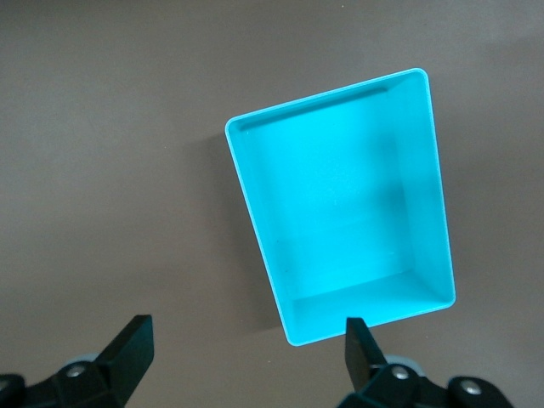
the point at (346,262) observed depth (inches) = 20.2
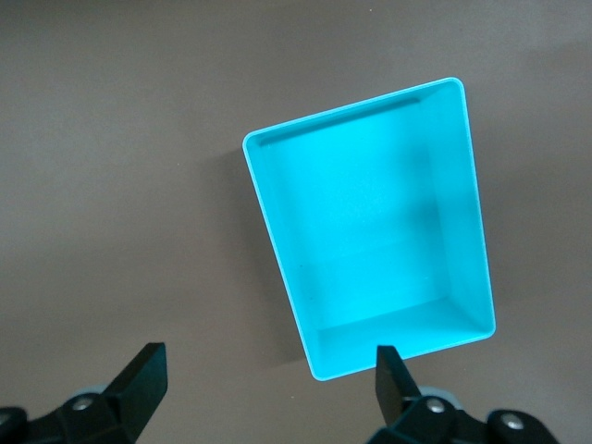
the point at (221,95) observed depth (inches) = 17.6
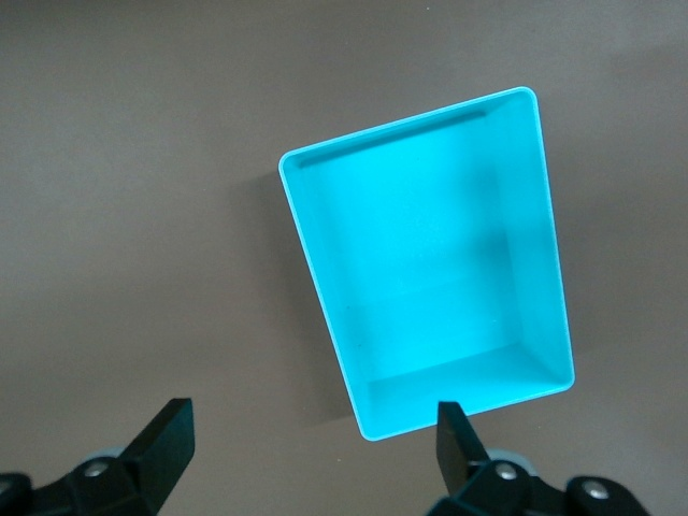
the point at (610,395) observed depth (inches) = 21.1
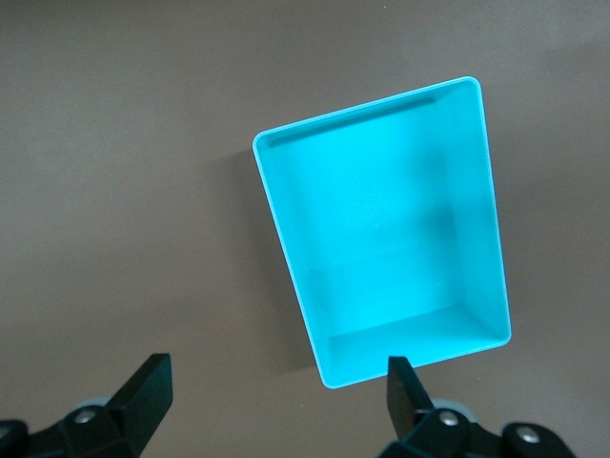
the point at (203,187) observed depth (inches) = 18.6
